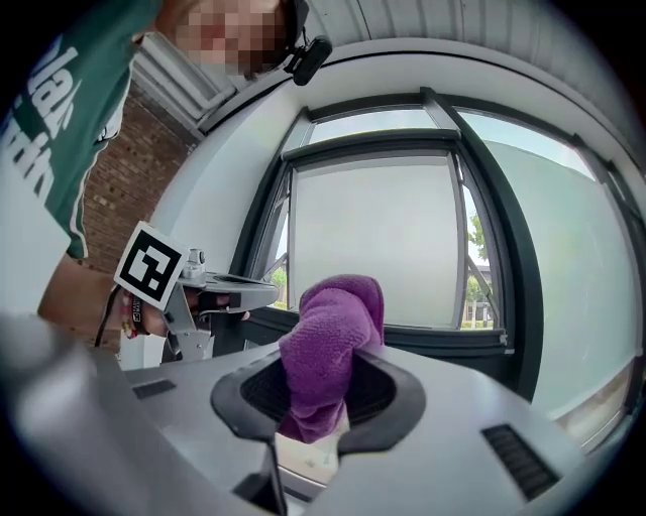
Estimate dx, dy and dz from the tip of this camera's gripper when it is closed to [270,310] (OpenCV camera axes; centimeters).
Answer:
(-15.6, 9.7, 33.6)

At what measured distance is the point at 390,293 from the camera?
0.579 metres

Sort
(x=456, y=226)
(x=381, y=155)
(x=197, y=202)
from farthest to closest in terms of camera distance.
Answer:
(x=381, y=155) > (x=456, y=226) > (x=197, y=202)

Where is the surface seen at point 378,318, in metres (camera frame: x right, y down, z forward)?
(0.039, 0.041, 0.103)

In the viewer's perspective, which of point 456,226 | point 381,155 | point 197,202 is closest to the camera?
point 197,202

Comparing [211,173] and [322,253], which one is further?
[322,253]

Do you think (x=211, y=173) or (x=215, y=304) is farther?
(x=211, y=173)

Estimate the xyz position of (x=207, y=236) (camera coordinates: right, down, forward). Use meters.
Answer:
(-0.380, -0.085, 0.429)

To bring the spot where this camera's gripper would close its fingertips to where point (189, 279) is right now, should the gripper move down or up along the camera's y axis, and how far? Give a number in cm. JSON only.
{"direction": "up", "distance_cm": 3.4}

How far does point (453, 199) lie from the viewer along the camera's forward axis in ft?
1.618

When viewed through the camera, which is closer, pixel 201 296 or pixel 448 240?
pixel 201 296

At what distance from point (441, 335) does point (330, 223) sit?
1.915 ft

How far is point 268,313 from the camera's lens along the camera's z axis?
441 mm

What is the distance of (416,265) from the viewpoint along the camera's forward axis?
54.6 cm

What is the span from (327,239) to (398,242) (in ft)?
0.997

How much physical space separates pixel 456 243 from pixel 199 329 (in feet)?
2.519

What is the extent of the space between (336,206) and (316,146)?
0.296 meters

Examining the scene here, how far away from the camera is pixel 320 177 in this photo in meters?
0.714

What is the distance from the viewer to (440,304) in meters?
0.499

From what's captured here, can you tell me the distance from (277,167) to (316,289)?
2.520 ft

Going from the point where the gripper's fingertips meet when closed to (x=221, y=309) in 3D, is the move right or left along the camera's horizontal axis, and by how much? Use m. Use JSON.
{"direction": "left", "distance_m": 0.109}

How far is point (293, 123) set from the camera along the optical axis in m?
0.790

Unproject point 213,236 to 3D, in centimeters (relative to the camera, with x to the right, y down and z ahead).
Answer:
(-37.1, -8.7, 45.0)

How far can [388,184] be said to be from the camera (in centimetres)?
59.5

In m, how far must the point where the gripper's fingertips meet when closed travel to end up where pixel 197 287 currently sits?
0.130

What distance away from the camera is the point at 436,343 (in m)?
0.282

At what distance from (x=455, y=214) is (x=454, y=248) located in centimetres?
14.3
